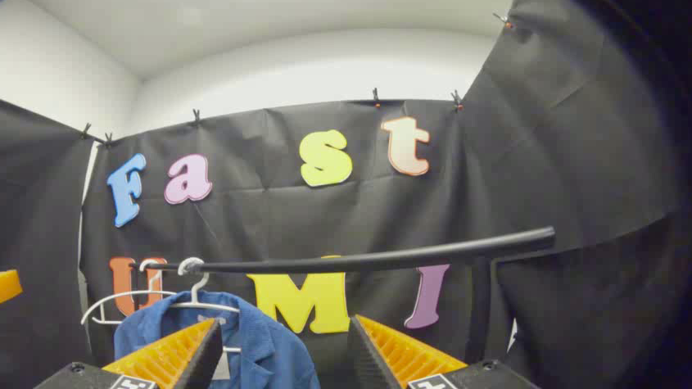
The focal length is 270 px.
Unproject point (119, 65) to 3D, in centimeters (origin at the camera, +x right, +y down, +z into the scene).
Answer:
(-180.2, -137.7, 138.0)

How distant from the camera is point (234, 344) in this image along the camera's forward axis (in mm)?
376

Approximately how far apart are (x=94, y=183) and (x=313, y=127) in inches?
44.53

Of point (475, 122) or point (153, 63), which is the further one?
point (153, 63)

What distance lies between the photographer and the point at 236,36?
5.533 ft

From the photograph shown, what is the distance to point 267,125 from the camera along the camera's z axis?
104.5 cm

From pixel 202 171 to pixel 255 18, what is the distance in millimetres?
1634

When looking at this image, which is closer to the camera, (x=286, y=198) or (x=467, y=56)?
(x=286, y=198)

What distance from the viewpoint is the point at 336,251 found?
871 millimetres

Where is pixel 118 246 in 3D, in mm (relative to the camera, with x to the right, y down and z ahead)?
(-946, 232, 791)

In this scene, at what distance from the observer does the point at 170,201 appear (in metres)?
0.874

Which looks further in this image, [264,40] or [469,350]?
[264,40]

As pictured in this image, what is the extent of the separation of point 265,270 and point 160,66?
8.091 ft

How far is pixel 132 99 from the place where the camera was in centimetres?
162.5

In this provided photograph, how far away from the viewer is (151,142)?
3.199 ft

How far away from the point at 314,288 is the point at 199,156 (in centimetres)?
74.6

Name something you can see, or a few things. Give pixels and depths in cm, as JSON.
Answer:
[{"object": "rail", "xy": [396, 257], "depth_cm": 22.6}]

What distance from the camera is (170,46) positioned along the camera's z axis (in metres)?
1.498
